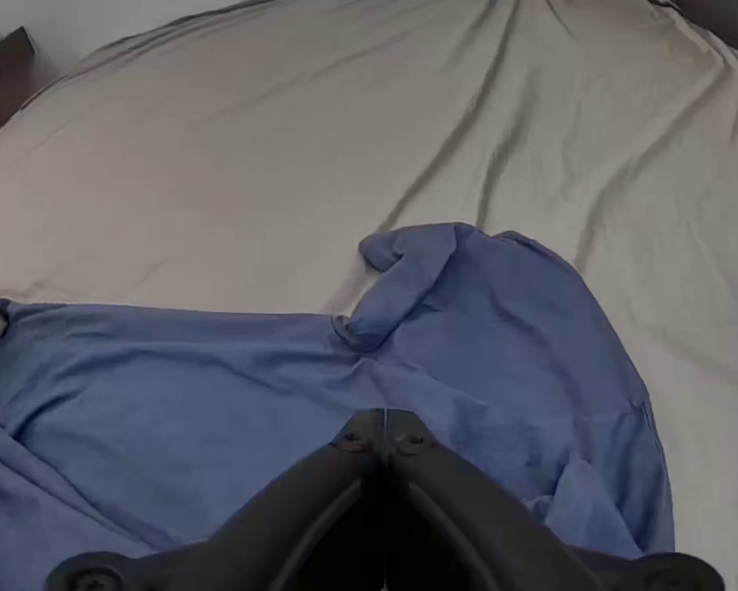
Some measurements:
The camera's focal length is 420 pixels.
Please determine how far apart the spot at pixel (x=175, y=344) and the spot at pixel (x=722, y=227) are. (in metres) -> 0.499 metres
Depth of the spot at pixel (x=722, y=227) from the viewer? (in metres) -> 0.299 metres
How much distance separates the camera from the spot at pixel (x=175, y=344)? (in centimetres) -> 31.9 centimetres
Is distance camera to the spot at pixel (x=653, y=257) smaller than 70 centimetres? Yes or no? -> Yes
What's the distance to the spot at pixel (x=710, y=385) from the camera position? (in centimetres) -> 22.8 centimetres
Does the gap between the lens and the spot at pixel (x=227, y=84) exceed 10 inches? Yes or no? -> Yes
